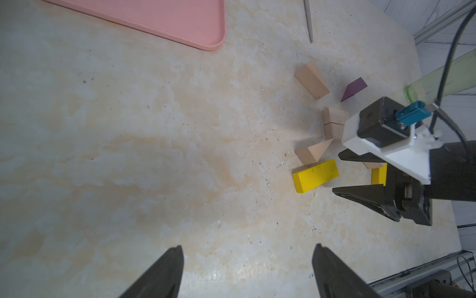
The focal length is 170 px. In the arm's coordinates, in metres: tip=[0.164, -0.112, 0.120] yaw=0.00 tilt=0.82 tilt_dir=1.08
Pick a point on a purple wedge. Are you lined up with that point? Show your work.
Purple wedge: pixel (354, 89)
Spot straight below the gripper: (198, 221)
Offset right in the image ~ 0.294 m
Offset up in the image ~ 0.221 m
Image right, in the arm's axes = (cos(yaw), sin(yaw)) = (cos(0.00), sin(0.00)) = (1.000, 0.000)
Image up, in the arm's axes = (-sin(yaw), cos(yaw)) = (0.000, 1.000)
Move = offset right * image right + offset up * image up = 0.294 * (1.000, 0.000) + 0.221 * (0.000, 1.000) = (0.294, 0.221) m
Goal = tip + move = (0.164, -0.112) + (0.294, 0.221) = (0.458, 0.109) m
Length of the move = sqrt(0.294**2 + 0.221**2) = 0.368 m
Lined up (within 0.02 m)? 0.368 >= 0.02, so no
